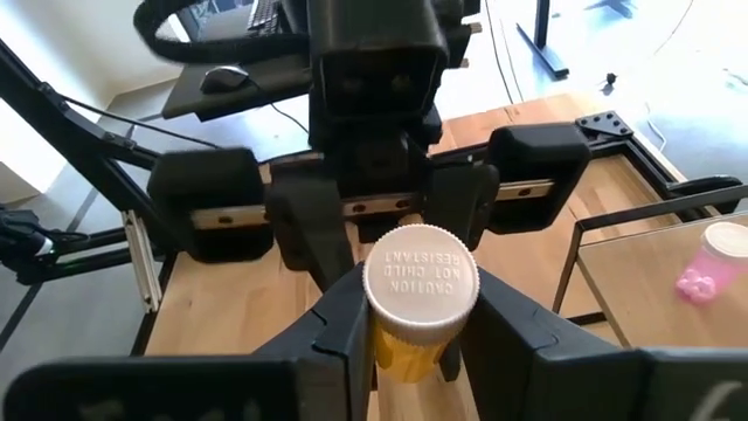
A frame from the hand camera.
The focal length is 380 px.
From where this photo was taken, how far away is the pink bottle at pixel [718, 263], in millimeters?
232 mm
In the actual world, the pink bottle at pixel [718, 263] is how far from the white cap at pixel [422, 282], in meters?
0.250 m
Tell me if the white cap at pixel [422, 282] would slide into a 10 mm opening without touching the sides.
No
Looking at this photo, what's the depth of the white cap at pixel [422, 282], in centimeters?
8.3 cm
